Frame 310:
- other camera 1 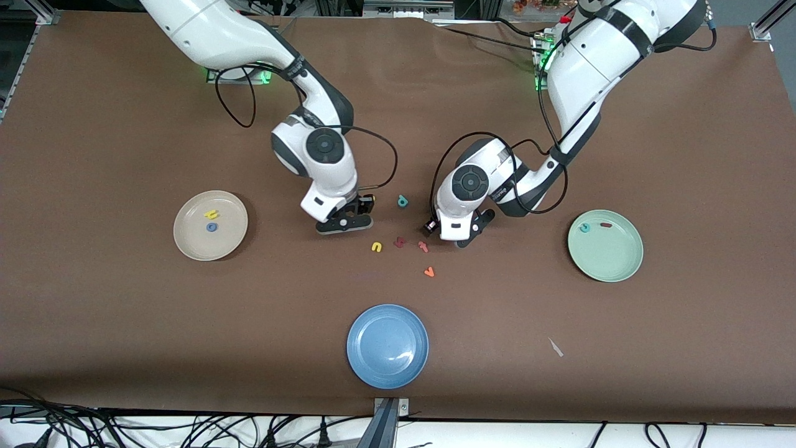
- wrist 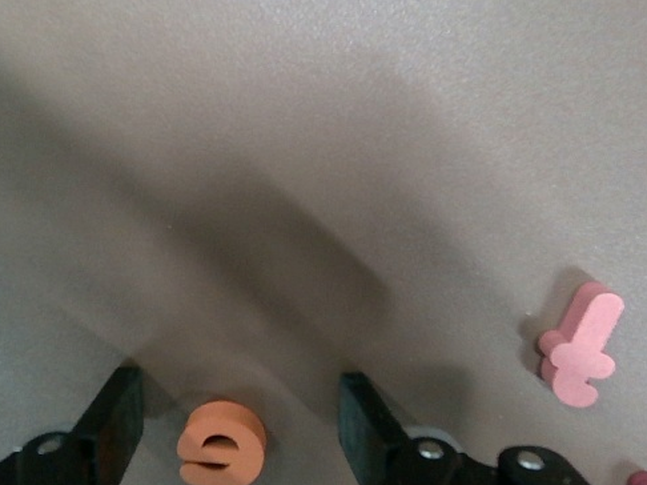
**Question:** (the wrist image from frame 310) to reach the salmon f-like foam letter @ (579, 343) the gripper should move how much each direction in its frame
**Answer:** 9.0 cm to the right, 2.7 cm up and 2.9 cm back, relative to the hand.

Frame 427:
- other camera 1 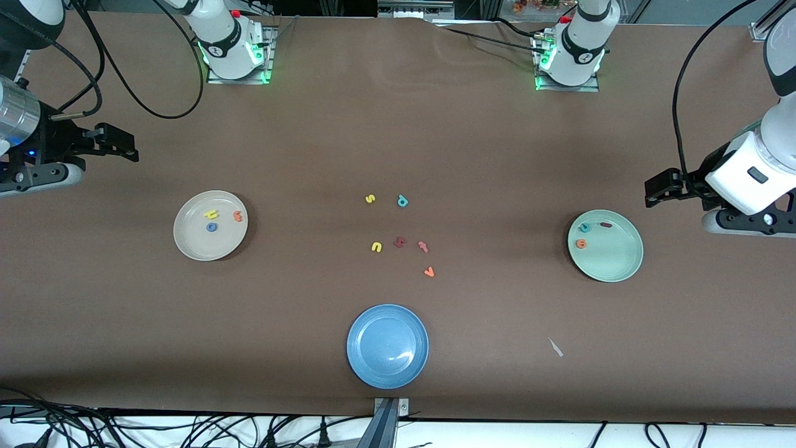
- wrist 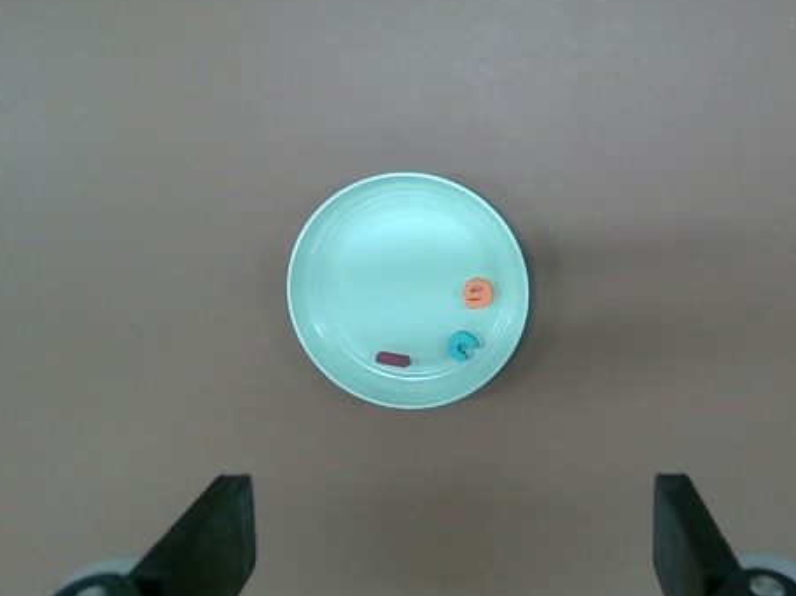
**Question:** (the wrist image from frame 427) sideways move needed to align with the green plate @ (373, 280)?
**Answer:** Roughly 9.7 cm to the left for the green plate @ (373, 280).

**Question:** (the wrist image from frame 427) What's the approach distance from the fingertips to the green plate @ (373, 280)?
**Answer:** About 41.3 cm along the axis.

